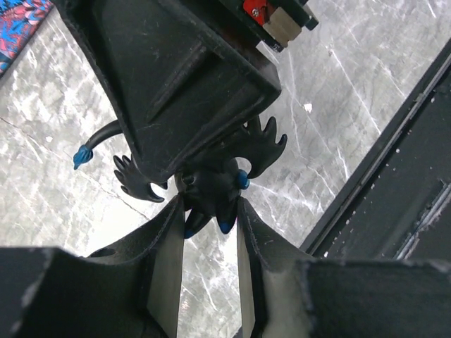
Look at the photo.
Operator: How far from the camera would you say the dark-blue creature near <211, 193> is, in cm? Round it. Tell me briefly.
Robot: The estimated depth of the dark-blue creature near <211, 193> from the camera is 13 centimeters.
